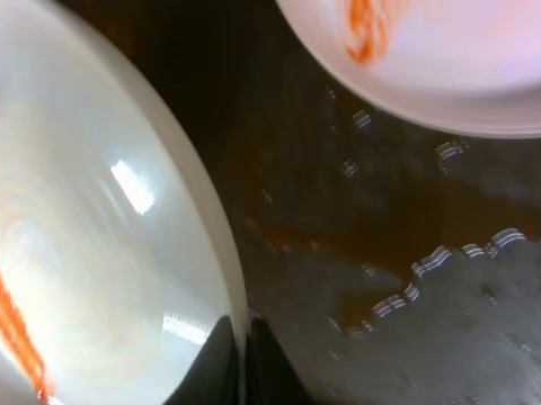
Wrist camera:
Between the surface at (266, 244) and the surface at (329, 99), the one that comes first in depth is the surface at (329, 99).
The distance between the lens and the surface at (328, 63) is 16 centimetres.
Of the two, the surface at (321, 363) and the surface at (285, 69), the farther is the surface at (321, 363).
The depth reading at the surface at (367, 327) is 18 centimetres.
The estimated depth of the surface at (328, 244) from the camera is 18 centimetres.
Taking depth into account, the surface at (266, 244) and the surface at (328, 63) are 9 centimetres apart.
